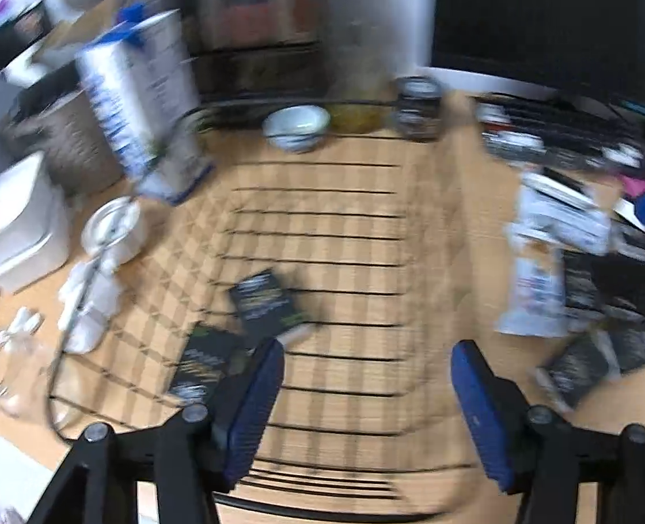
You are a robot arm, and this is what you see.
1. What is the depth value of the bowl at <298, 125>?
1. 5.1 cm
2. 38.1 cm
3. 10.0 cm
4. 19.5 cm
2
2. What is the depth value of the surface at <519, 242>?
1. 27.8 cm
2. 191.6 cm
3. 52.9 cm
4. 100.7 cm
1
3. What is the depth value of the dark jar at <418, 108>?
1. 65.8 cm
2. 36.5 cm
2
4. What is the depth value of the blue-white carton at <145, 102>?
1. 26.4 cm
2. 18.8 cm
1
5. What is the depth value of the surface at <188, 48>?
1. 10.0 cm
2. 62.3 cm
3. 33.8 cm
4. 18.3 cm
3
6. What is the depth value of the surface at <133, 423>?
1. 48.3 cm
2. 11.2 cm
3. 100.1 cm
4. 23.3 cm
4
